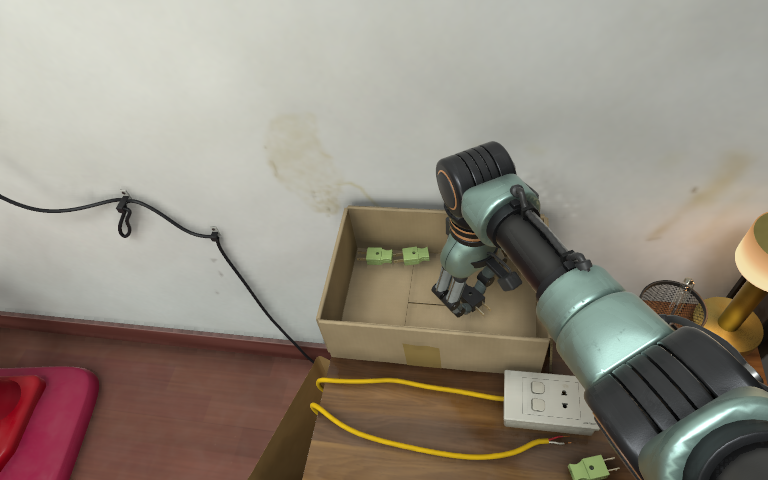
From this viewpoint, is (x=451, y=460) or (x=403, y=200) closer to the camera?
(x=451, y=460)

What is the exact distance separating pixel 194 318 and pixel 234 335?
10.4cm

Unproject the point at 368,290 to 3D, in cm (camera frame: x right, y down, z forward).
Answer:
(-2.5, 8.1, 87.8)

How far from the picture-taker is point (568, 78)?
2.069ft

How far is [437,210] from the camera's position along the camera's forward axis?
0.83 m

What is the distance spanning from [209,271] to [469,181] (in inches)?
28.41

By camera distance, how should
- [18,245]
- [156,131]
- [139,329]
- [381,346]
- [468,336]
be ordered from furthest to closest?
[139,329] > [18,245] > [156,131] > [381,346] > [468,336]

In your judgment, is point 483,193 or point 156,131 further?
point 156,131

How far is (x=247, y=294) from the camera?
1.17 meters

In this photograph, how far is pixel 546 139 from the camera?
0.71 m

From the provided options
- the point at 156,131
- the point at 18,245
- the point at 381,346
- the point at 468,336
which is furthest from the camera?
the point at 18,245

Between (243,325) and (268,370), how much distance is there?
0.488 ft

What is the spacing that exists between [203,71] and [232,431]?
2.915 feet

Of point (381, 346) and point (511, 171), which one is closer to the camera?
point (511, 171)

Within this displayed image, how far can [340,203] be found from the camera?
87.7cm

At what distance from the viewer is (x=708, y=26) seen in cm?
55.7

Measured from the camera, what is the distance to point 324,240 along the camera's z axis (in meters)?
0.97

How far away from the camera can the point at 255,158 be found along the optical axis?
824 millimetres

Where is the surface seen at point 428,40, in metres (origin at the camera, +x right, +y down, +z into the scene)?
(0.051, -0.227, 0.620)

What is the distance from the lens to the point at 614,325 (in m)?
0.41

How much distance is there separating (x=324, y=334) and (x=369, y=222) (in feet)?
0.68

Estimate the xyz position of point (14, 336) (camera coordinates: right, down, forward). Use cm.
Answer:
(-102.5, 26.8, 151.0)

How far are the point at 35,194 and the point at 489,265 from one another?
0.84m
